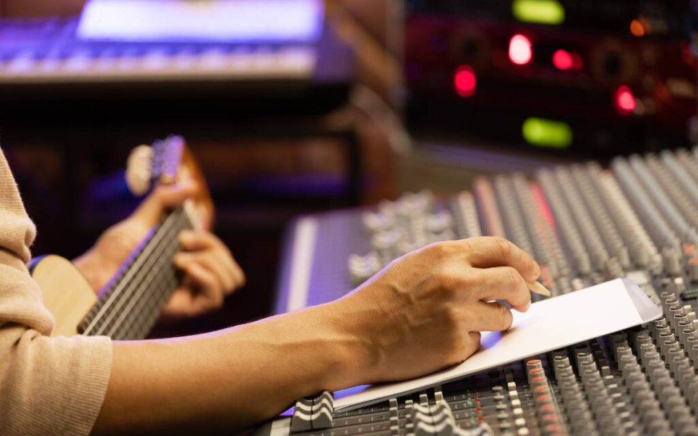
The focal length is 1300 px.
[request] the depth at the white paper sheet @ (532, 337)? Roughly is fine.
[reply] ~992 mm
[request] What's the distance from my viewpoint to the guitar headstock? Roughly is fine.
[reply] ~1459 mm
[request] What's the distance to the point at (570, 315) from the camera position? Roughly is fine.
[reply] ~1006 mm
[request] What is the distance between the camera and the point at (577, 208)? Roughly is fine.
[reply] ~1239 mm
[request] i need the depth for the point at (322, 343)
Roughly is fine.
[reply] ~986 mm
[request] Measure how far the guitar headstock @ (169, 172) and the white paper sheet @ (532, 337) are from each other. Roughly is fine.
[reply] ~595 mm
